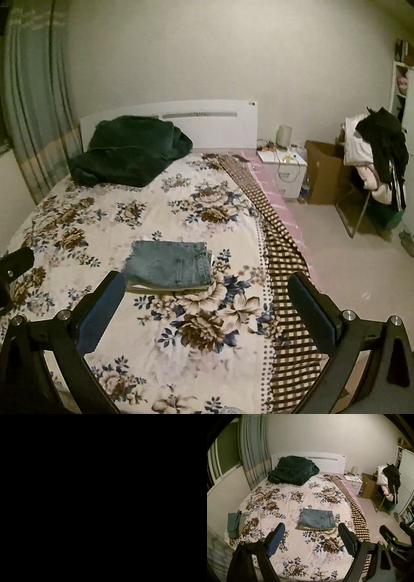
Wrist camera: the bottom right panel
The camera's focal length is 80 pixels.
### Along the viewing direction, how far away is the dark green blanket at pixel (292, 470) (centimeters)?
138.8 cm

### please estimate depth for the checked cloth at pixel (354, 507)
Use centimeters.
95.5 cm

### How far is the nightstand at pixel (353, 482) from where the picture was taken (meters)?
1.684 m

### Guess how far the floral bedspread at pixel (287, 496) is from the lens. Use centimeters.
111.6 cm

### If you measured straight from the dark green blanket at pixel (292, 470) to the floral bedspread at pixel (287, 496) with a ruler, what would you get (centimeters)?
57.5 cm

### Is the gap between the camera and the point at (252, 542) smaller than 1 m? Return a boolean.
true

